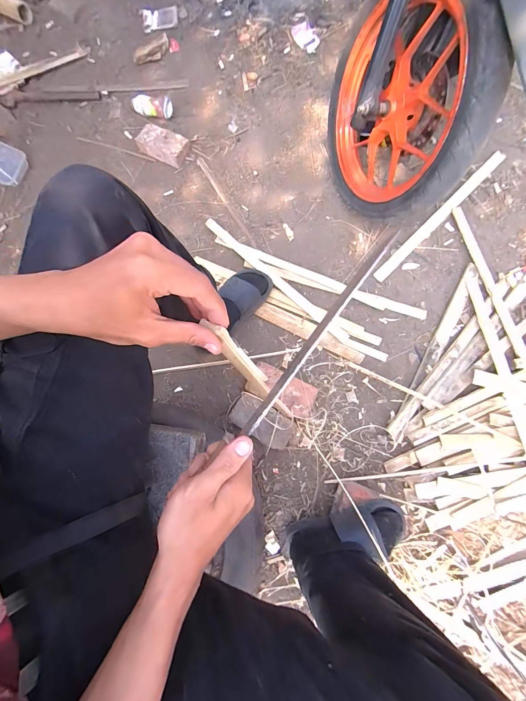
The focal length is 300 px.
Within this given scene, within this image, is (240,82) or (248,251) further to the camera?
(240,82)

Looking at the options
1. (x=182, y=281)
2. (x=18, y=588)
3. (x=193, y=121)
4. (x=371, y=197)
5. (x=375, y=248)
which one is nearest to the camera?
(x=182, y=281)

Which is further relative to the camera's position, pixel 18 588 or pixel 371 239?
pixel 371 239

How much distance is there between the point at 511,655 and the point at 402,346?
0.701 metres

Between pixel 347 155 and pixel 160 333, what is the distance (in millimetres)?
885

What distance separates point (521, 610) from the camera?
0.677 meters

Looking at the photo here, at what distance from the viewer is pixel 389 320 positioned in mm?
833

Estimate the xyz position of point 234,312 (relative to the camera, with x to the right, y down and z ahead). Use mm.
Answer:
(-76, -100, 794)

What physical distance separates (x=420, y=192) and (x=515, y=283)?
16.89 inches

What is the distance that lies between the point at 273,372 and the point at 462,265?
0.629 m

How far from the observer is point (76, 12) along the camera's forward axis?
1.139 m

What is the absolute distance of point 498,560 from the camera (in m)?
0.692

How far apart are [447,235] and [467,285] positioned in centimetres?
16.4

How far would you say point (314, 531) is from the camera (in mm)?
648

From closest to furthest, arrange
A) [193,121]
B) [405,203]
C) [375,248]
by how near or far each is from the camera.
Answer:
[405,203], [375,248], [193,121]

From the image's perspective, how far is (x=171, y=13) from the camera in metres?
1.108

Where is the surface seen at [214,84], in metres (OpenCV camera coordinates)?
(-0.167, -0.920, 1.036)

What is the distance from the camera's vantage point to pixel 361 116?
70.7 centimetres

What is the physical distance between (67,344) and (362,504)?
62.9cm

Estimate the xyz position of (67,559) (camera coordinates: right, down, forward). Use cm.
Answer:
(-20.8, 22.4, 32.1)

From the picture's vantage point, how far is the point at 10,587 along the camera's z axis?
0.919 feet

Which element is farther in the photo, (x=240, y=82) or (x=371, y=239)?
(x=240, y=82)

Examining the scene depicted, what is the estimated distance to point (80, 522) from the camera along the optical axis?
0.342 m
